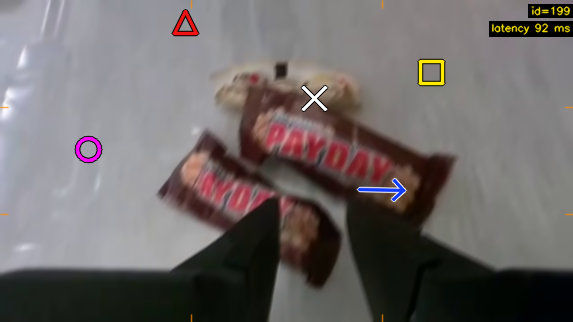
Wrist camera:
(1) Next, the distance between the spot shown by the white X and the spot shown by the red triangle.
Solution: 5 inches
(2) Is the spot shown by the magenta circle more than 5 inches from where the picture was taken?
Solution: yes
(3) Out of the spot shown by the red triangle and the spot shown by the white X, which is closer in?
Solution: the spot shown by the white X
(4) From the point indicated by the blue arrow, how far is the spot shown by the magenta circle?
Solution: 7 inches
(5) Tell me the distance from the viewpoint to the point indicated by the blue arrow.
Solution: 5 inches
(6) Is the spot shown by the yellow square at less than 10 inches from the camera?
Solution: yes
